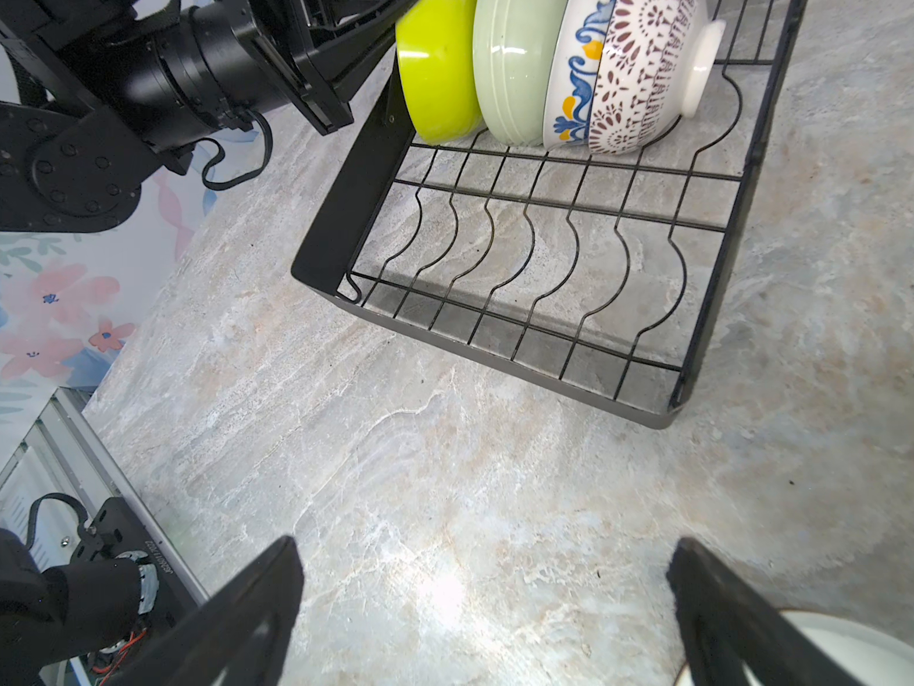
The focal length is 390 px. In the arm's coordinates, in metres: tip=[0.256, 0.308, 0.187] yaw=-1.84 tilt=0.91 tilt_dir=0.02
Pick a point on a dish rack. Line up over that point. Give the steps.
Dish rack: pixel (551, 262)
Spot straight below the gripper: (585, 531)
Gap right in the picture ≈ -0.011 m
Gap up in the picture ≈ 0.178 m
Picture right, in the arm's axes = (cos(yaw), sin(yaw)) = (cos(-1.84), sin(-1.84)) = (-0.266, -0.964)
Picture up, in the arm's axes = (-sin(yaw), cos(yaw)) = (0.964, -0.266)
Move = gap right × picture right + gap up × picture up = -0.011 × (-0.266, -0.964) + 0.178 × (0.964, -0.266) = (0.175, -0.037) m
New position = tip + move = (0.256, 0.308) + (0.175, -0.037) = (0.431, 0.271) m
Distance to move = √(0.175² + (-0.037)²) = 0.179 m
Lined up to begin with (within 0.02 m)? 0.179 ≥ 0.02, so no
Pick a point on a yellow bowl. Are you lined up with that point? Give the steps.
Yellow bowl: pixel (435, 27)
Spot straight below the gripper: (585, 531)
Gap right in the picture ≈ -0.054 m
Gap up in the picture ≈ 0.274 m
Picture right, in the arm's axes = (cos(yaw), sin(yaw)) = (cos(-1.84), sin(-1.84)) = (-0.266, -0.964)
Picture up, in the arm's axes = (-sin(yaw), cos(yaw)) = (0.964, -0.266)
Move = gap right × picture right + gap up × picture up = -0.054 × (-0.266, -0.964) + 0.274 × (0.964, -0.266) = (0.279, -0.021) m
New position = tip + move = (0.256, 0.308) + (0.279, -0.021) = (0.535, 0.287) m
Distance to move = √(0.279² + (-0.021)²) = 0.280 m
Lined up (within 0.02 m)? 0.280 ≥ 0.02, so no
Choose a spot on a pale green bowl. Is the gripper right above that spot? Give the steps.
Pale green bowl: pixel (516, 27)
Spot straight below the gripper: (585, 531)
Gap right in the picture ≈ -0.005 m
Gap up in the picture ≈ 0.274 m
Picture right, in the arm's axes = (cos(yaw), sin(yaw)) = (cos(-1.84), sin(-1.84)) = (-0.266, -0.964)
Picture up, in the arm's axes = (-sin(yaw), cos(yaw)) = (0.964, -0.266)
Move = gap right × picture right + gap up × picture up = -0.005 × (-0.266, -0.964) + 0.274 × (0.964, -0.266) = (0.265, -0.068) m
New position = tip + move = (0.256, 0.308) + (0.265, -0.068) = (0.521, 0.240) m
Distance to move = √(0.265² + (-0.068)²) = 0.274 m
Lined up (within 0.02 m)? 0.274 ≥ 0.02, so no
